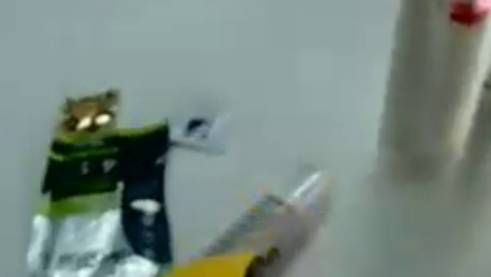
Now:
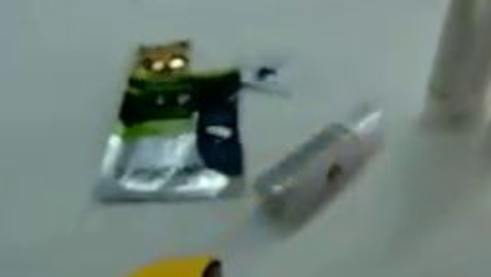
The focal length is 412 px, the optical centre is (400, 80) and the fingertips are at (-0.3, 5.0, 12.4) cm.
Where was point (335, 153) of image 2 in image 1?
[270, 233]
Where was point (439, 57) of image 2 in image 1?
[391, 97]
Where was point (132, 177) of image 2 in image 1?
[59, 266]
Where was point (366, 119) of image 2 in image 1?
[305, 185]
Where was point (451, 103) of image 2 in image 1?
[409, 152]
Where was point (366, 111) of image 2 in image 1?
[307, 173]
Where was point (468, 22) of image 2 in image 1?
[422, 55]
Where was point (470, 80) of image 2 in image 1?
[430, 123]
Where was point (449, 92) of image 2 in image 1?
[405, 140]
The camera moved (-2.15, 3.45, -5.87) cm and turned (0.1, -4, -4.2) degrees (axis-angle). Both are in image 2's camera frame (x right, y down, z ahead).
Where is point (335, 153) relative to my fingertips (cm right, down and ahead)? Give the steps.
Match in image 1: (270, 233)
Lens distortion: too large to triangulate
Depth ≈ 29.0 cm
Right of the camera ≈ -4.6 cm
Down from the camera ≈ 5.3 cm
Offset = (right, down, depth) - fingertips = (-4.6, 5.3, 29.0) - (-0.3, 5.0, 12.4) = (-4.3, 0.3, 16.6) cm
Would closing now pinch that exact spot? no
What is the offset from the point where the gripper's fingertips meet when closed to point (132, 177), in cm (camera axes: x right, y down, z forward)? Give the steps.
Match in image 1: (59, 266)
Lens distortion: too large to triangulate
Depth ≈ 25.6 cm
Right of the camera ≈ -20.1 cm
Down from the camera ≈ 7.3 cm
Offset = (right, down, depth) - fingertips = (-20.1, 7.3, 25.6) - (-0.3, 5.0, 12.4) = (-19.8, 2.3, 13.2) cm
Would closing now pinch that exact spot? no
